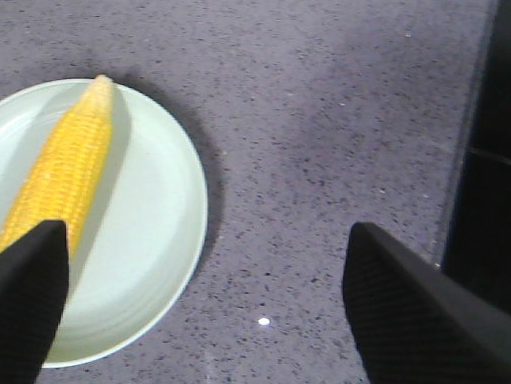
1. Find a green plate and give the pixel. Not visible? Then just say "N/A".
[160, 209]
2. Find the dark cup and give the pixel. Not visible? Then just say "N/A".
N/A
